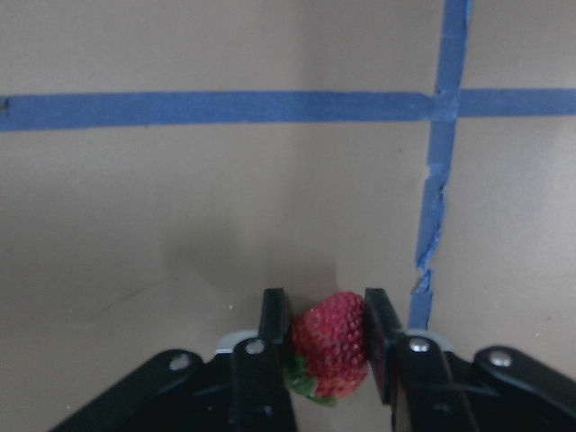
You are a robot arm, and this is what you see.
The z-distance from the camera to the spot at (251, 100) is thirteen centimetres.
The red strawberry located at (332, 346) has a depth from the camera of fourteen centimetres.
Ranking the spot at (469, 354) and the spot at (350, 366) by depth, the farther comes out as the spot at (469, 354).
